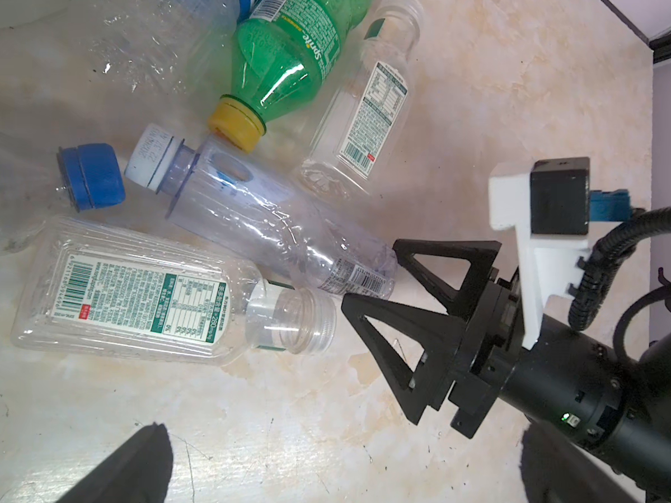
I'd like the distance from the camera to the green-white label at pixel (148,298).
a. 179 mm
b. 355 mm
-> a
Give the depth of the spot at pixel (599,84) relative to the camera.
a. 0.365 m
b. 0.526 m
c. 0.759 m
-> b
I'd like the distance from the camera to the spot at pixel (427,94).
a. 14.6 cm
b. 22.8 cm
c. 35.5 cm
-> c
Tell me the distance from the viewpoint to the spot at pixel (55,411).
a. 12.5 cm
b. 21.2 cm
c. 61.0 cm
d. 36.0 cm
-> b
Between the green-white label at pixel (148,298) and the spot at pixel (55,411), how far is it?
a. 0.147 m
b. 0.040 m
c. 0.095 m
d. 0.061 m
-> c
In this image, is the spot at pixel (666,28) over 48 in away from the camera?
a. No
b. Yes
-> a
